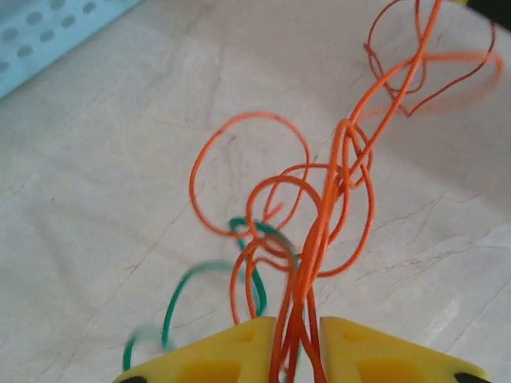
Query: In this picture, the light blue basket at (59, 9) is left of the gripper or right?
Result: Left
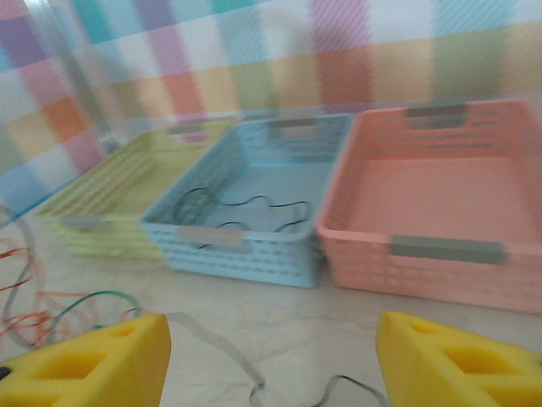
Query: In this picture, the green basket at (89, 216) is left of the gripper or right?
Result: Left
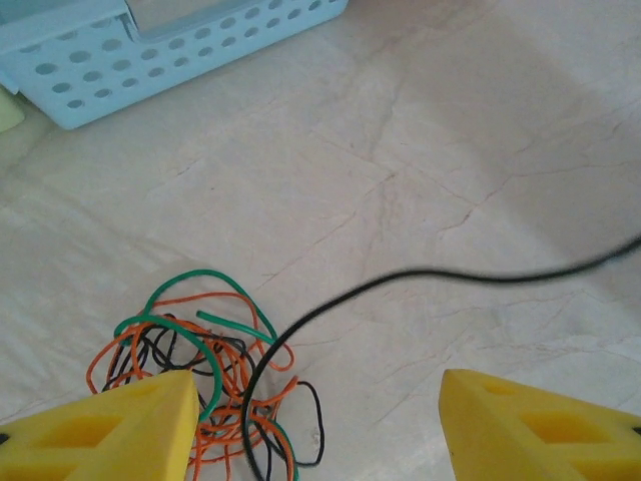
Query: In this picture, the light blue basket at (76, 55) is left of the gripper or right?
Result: Left
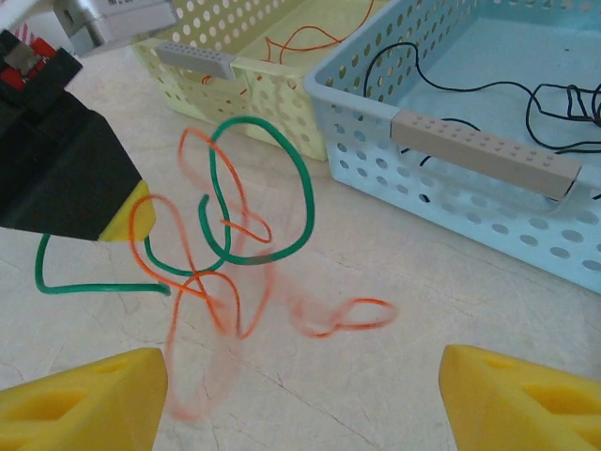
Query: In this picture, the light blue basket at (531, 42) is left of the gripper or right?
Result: Right
